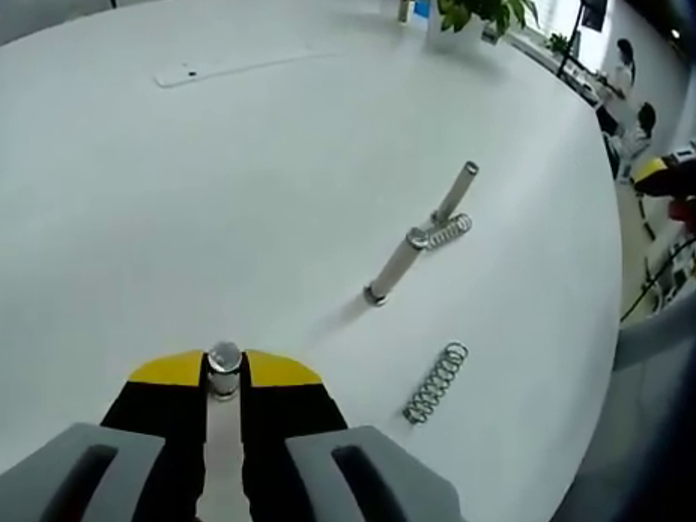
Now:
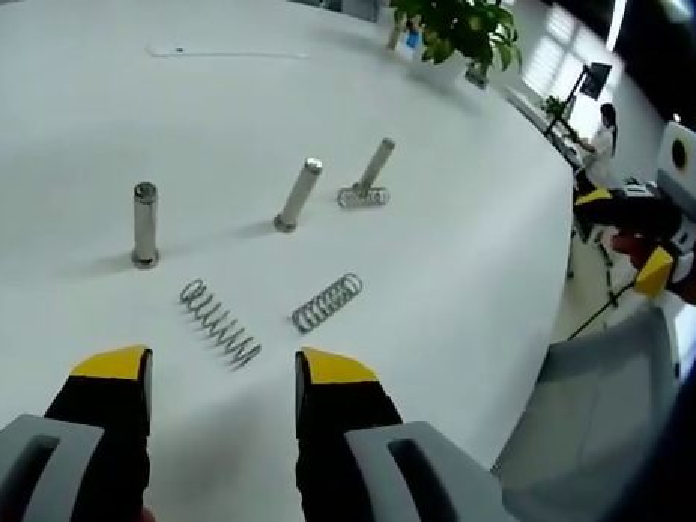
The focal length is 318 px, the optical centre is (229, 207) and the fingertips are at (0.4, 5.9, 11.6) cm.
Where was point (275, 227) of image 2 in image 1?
[367, 302]
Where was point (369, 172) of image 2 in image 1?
[447, 202]
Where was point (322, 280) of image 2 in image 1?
[426, 360]
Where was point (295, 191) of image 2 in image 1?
[391, 264]
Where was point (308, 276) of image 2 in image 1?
[410, 355]
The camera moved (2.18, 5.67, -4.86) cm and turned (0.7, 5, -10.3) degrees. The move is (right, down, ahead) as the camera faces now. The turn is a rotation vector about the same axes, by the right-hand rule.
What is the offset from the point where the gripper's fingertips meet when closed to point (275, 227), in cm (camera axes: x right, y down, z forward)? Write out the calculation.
In image 1: (367, 302)
Lens distortion: too large to triangulate
Estimated depth ≈ 22.4 cm
Right of the camera = (x − centre x) × depth / focal length = (275 − 229) × 22.4 / 318 = 3.2 cm
Down from the camera = (y − centre y) × depth / focal length = (227 − 207) × 22.4 / 318 = 1.4 cm
From the fingertips = (right, down, depth) − fingertips = (3.2, 1.4, 22.4) − (0.4, 5.9, 11.6) = (2.8, -4.5, 10.8) cm
Between the fingers? no
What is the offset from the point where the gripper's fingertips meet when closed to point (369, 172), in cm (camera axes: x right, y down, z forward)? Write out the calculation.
In image 1: (447, 202)
Lens distortion: too large to triangulate
Estimated depth ≈ 25.5 cm
Right of the camera ≈ 12.1 cm
Down from the camera ≈ -3.0 cm
From the fingertips = (right, down, depth) − fingertips = (12.1, -3.0, 25.5) − (0.4, 5.9, 11.6) = (11.7, -8.9, 13.9) cm
Between the fingers? no
